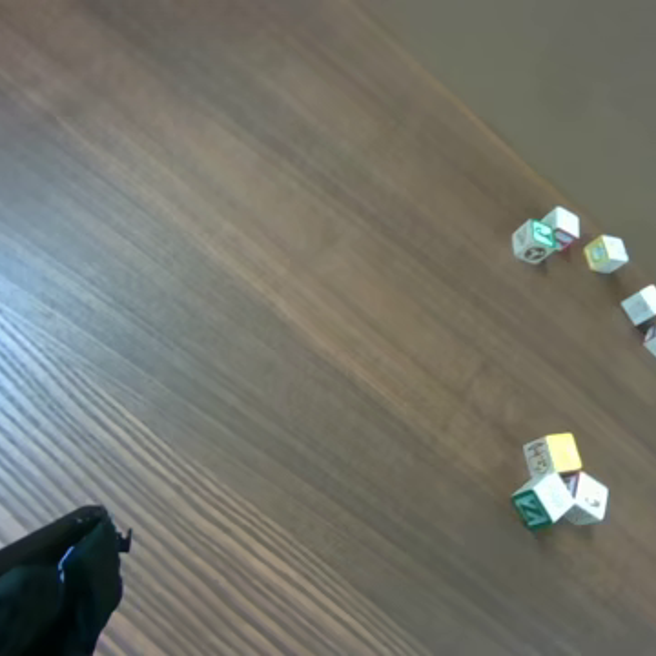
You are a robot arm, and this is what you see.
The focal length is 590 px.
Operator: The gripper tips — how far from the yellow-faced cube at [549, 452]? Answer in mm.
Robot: 394 mm
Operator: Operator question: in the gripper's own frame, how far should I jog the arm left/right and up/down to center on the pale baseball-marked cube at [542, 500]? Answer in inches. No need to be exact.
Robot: 4 in right / 9 in down
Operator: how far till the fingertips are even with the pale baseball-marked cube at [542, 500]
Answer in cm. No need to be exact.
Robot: 27 cm
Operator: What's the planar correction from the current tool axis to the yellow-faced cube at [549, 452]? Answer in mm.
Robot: 113 mm right / 221 mm down
